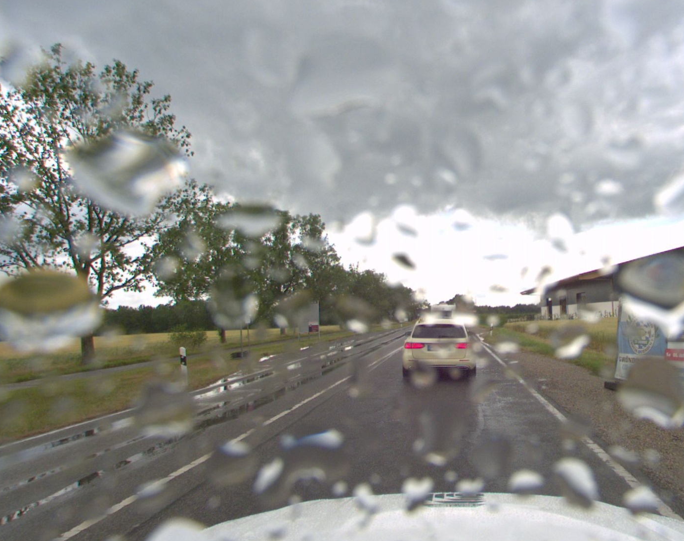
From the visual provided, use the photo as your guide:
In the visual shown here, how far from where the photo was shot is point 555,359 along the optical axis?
51.4ft

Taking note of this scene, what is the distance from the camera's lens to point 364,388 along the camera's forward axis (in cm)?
1021

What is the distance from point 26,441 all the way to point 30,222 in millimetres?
15493

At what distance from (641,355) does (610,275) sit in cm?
6479

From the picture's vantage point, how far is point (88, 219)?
25663 mm

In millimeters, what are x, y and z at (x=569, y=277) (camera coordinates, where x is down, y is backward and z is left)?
(932, -69236, -35482)

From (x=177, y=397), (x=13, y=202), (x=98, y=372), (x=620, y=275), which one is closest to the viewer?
(x=177, y=397)

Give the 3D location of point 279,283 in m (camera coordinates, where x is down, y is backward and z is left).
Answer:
(1.37, -48.33, 5.45)

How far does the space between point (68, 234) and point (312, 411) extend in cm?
1950

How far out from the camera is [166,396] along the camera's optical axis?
1149 centimetres

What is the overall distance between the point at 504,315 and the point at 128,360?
49.6m

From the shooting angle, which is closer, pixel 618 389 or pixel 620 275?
pixel 618 389

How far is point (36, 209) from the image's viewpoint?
21312mm

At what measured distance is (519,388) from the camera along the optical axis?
30.2ft

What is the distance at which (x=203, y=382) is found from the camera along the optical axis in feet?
44.3

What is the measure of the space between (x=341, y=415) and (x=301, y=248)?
4476 cm

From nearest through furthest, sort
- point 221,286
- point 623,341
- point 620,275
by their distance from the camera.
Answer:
point 623,341 → point 221,286 → point 620,275

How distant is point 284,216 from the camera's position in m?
51.2

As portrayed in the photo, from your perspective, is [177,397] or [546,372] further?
[546,372]

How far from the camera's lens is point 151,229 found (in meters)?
23.0

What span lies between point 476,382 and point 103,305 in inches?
825

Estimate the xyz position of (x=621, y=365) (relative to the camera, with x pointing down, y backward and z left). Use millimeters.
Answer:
(2011, -9280, -6052)

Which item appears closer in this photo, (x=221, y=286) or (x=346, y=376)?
(x=346, y=376)
